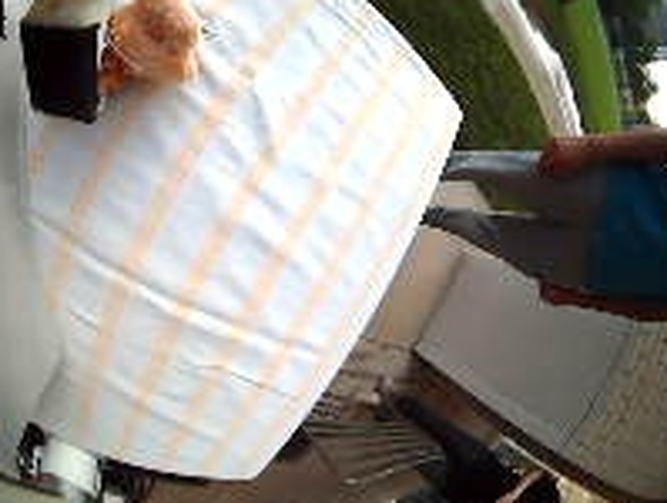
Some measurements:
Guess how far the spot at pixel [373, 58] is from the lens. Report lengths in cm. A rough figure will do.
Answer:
~24 cm.
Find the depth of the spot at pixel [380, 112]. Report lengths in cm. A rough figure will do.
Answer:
~27 cm.
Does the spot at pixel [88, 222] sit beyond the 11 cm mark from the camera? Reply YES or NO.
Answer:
YES.
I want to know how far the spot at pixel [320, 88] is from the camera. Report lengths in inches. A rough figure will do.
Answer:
~9 in.
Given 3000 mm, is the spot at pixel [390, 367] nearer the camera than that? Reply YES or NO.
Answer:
YES.
